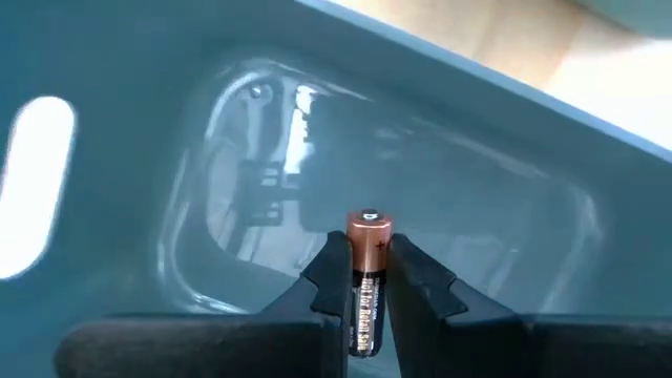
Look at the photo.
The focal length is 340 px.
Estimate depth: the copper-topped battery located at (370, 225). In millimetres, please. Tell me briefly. Measured from the camera, the copper-topped battery located at (370, 225) is 93mm away.
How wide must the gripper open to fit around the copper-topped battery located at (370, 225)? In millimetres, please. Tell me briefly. The width of the copper-topped battery located at (370, 225) is 11mm.
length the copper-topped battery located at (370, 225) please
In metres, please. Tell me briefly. Judging from the image, the copper-topped battery located at (370, 225) is about 0.017m long.
